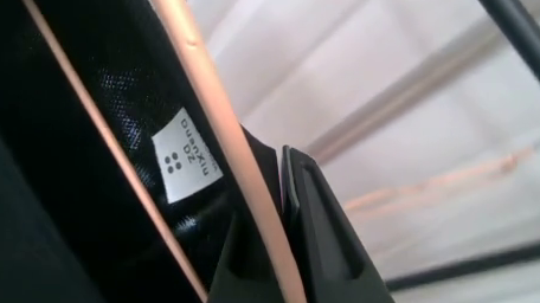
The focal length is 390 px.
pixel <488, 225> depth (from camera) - 0.82 meters.
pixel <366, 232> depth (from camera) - 0.99 meters.
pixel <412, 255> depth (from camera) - 0.94 meters.
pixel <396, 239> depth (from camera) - 0.95 meters.
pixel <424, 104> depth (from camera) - 0.81 meters.
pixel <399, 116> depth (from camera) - 0.85 meters.
